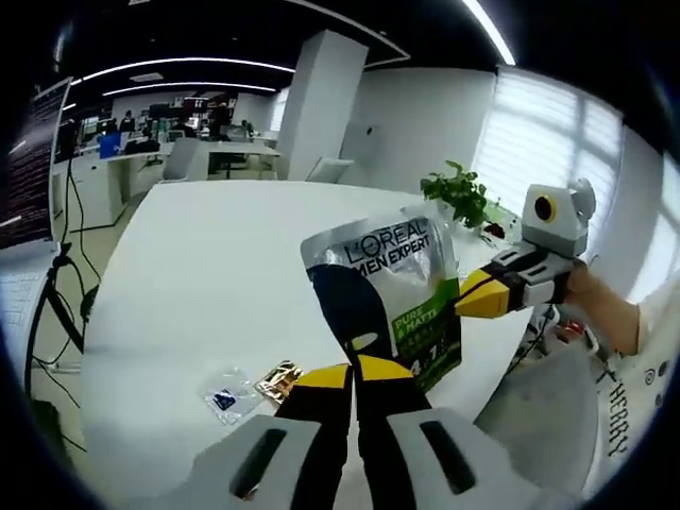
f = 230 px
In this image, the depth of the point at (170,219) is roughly 49 centimeters.
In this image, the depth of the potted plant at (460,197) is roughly 92 centimeters.
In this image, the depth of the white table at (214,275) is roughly 37 centimeters.
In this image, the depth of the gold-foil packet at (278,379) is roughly 24 centimeters.
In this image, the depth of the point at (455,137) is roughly 222 centimeters.
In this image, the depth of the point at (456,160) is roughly 228 centimeters.
